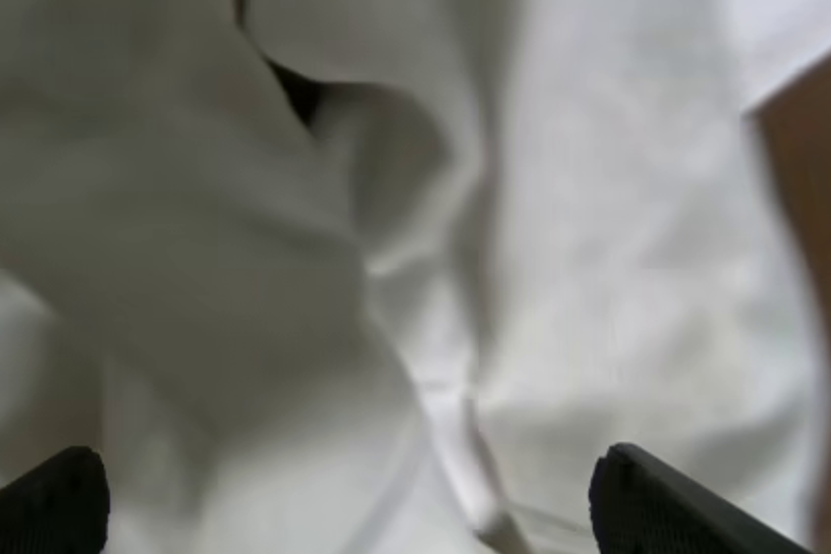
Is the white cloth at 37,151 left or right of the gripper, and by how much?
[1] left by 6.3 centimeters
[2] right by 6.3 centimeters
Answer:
[1]
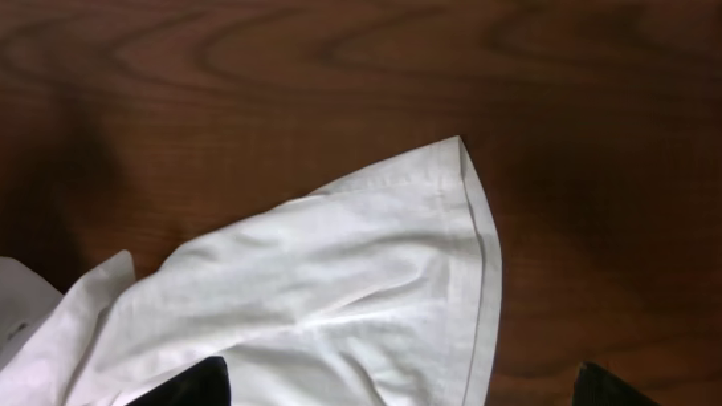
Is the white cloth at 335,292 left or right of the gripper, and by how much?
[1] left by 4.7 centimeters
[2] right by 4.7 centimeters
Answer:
[1]
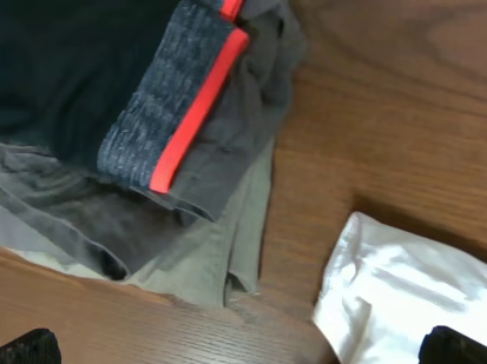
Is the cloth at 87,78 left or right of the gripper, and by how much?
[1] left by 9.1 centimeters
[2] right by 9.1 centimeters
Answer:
[1]
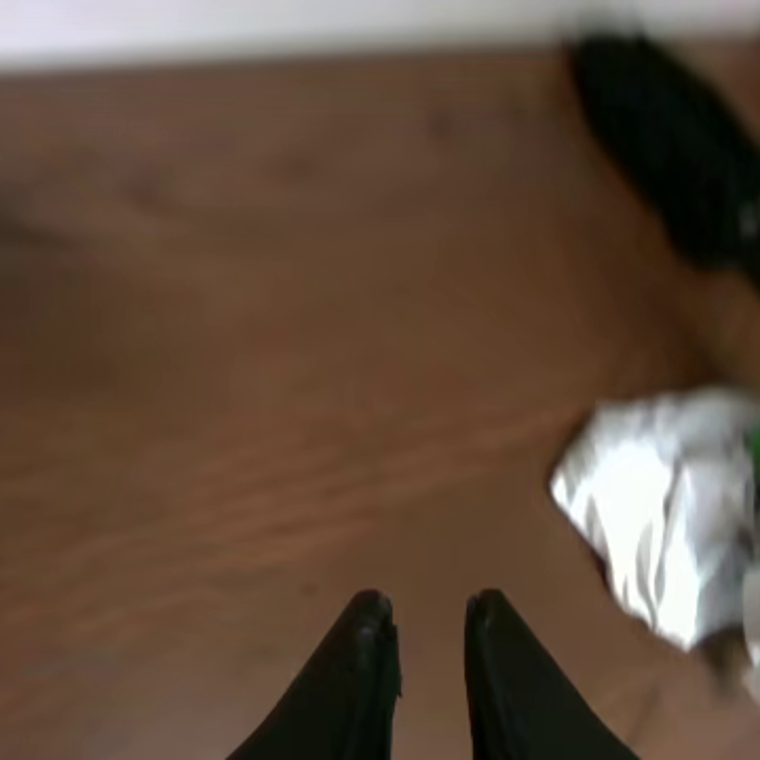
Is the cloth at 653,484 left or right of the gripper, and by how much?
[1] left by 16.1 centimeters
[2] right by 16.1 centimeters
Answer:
[2]
